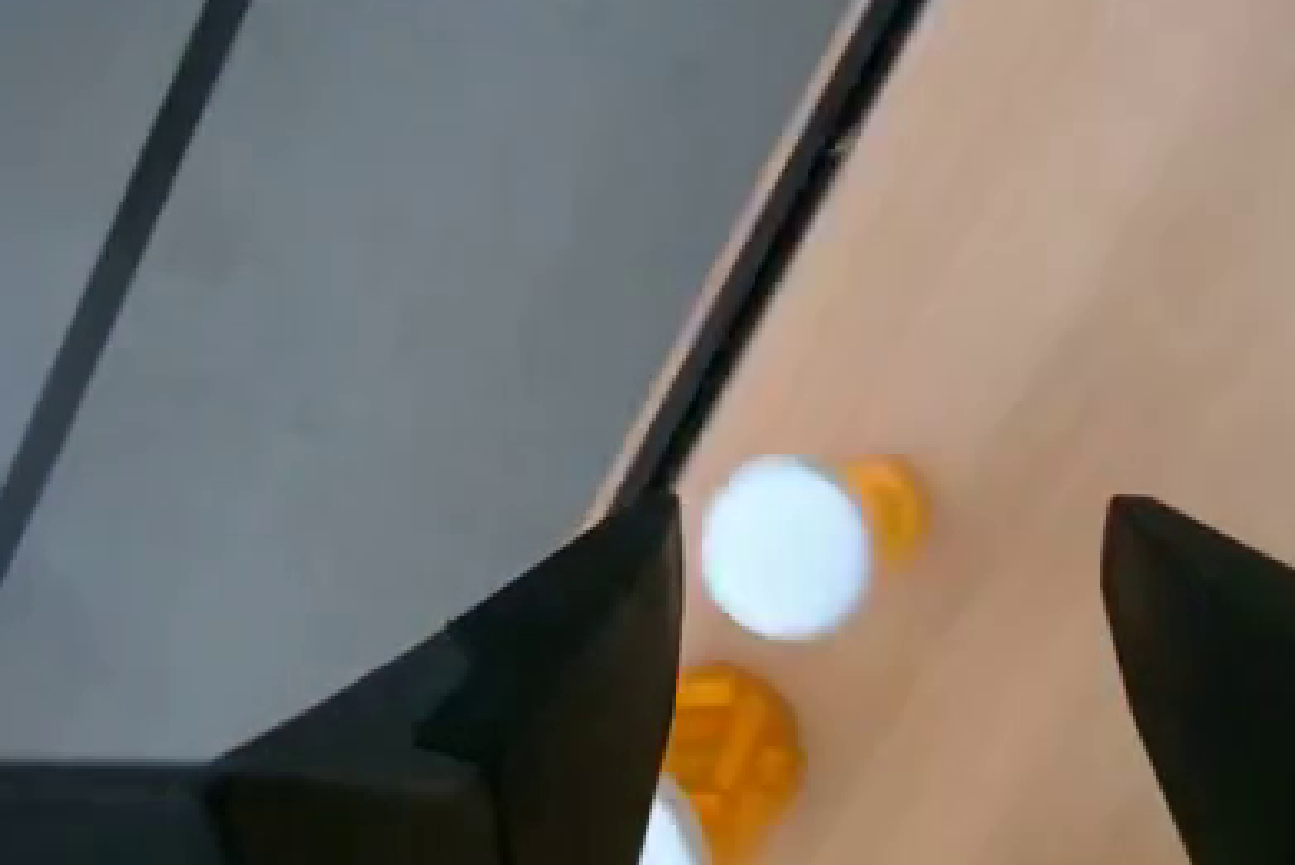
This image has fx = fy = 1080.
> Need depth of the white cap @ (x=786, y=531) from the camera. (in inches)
Looks like 6.2 inches.
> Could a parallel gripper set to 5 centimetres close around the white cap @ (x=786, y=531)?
Yes
